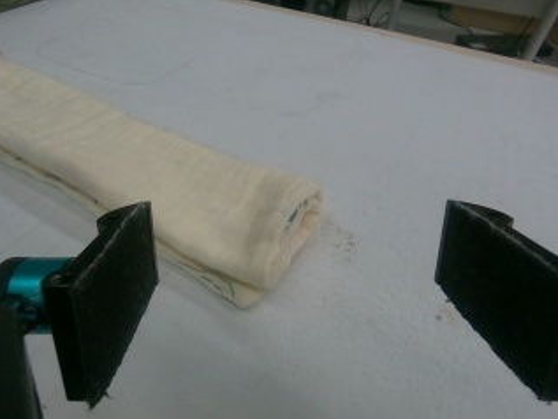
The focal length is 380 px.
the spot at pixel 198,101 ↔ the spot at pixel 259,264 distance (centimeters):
18
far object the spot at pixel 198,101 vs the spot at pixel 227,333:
spot at pixel 198,101
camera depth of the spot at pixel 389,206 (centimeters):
23
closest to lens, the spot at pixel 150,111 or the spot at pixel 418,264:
spot at pixel 418,264
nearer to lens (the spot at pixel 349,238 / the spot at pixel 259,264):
spot at pixel 259,264
